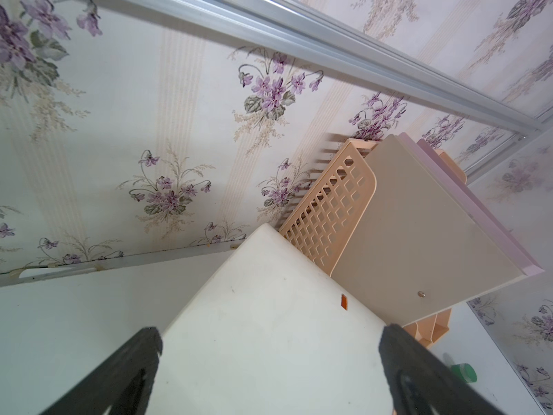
Depth-wise, of the surface at column 31, row 229 and the surface at column 164, row 362, the nearer is the surface at column 164, row 362.
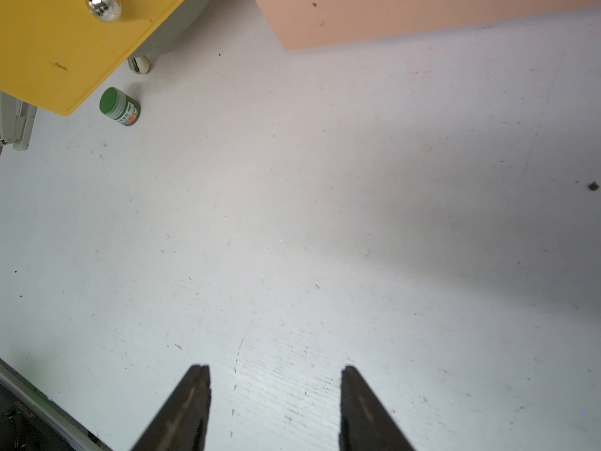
Depth-wise, of the surface at column 378, row 97 and the surface at column 180, row 248, the nearer is the surface at column 378, row 97.
